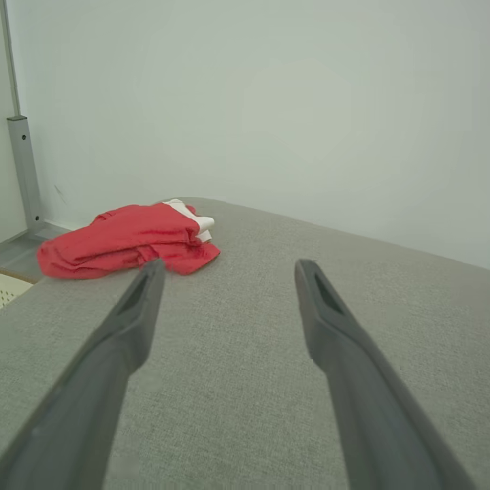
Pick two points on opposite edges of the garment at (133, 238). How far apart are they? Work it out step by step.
True size ≈ 19.0 cm
Opposite edges: (46, 242), (210, 235)
Size in pixels = √((210 - 46)² + (242 - 235)²) = 164 px
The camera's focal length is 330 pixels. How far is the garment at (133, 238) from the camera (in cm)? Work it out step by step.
Depth = focal length · true size / size in pixels = 330 · 19.0 / 164 = 38.2 cm
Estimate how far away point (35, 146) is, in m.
0.86
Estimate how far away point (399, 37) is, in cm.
53.5
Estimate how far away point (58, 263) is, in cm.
34.9
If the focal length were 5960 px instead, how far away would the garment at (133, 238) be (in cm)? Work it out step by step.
Depth = focal length · true size / size in pixels = 5960 · 19.0 / 164 = 690.5 cm
